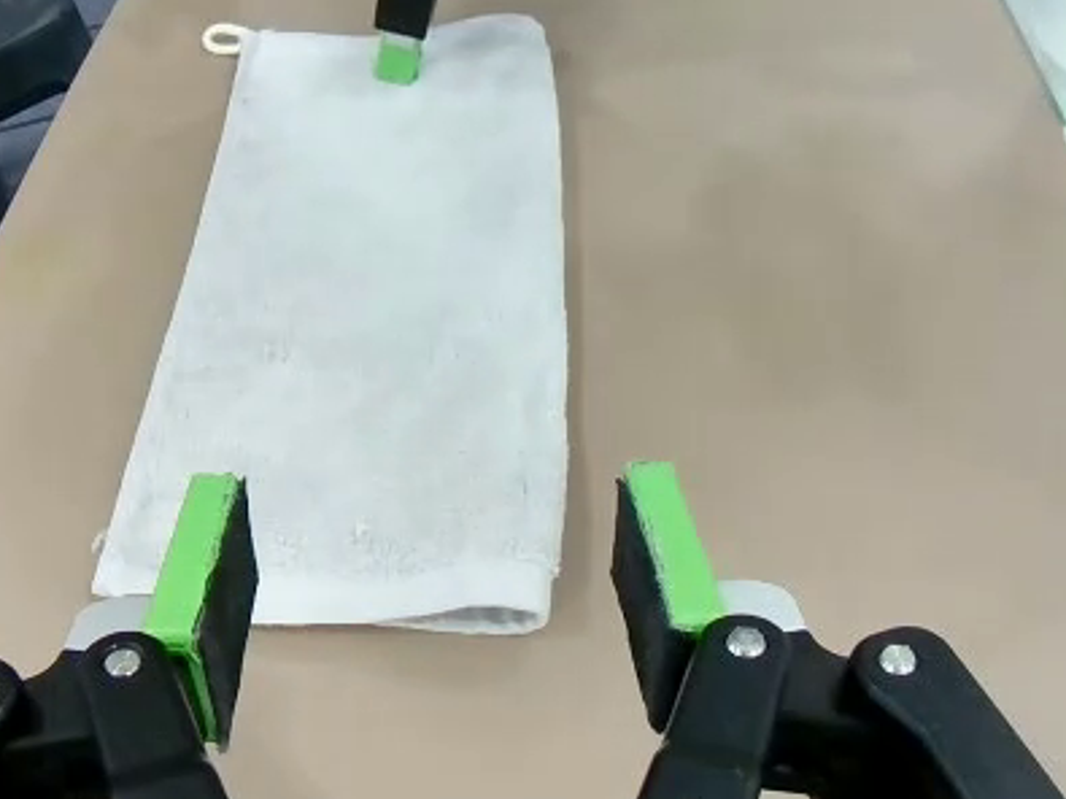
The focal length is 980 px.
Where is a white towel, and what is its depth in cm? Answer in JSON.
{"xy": [368, 336], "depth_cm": 43.1}
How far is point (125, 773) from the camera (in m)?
0.08
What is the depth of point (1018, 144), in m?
0.50
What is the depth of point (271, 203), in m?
0.48
